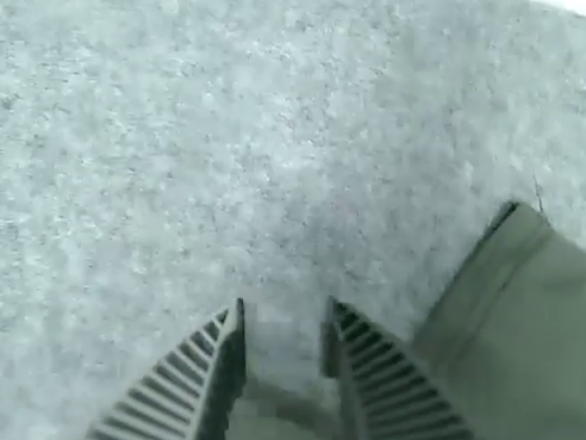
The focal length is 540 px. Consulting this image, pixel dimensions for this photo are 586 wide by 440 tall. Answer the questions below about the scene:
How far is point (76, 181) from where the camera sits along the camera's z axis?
186 mm

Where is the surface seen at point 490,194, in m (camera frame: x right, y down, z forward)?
(0.074, -0.009, 0.205)

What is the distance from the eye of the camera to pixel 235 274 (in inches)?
7.66

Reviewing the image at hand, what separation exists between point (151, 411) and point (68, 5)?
15.2 cm

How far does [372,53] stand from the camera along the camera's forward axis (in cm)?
19.9

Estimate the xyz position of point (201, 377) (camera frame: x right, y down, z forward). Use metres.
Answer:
(-0.017, 0.029, 0.101)

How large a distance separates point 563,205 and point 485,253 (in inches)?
1.48

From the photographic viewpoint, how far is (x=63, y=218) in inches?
7.28

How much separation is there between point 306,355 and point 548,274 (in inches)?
3.59

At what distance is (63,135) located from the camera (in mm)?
185

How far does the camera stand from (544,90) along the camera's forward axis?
206 mm

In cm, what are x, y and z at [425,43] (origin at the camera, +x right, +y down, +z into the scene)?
(4.9, -6.5, 20.1)

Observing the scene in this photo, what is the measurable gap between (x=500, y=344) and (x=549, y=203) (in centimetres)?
5.6

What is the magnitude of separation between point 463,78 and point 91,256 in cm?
14.9

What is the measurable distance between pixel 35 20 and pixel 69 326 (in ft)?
0.344

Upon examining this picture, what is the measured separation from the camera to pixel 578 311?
197 mm

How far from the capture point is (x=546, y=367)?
196 millimetres

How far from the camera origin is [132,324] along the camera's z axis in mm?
189
